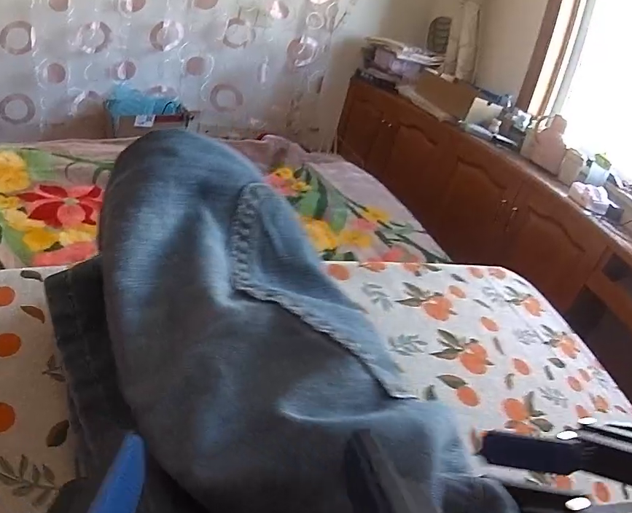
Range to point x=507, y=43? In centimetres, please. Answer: ~182.1 cm
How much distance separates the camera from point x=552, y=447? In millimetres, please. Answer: ~181 mm
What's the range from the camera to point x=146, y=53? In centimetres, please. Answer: ~165.5 cm
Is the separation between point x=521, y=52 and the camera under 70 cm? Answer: No
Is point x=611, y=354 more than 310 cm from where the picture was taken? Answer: No
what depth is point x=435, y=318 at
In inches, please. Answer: ~15.2 in
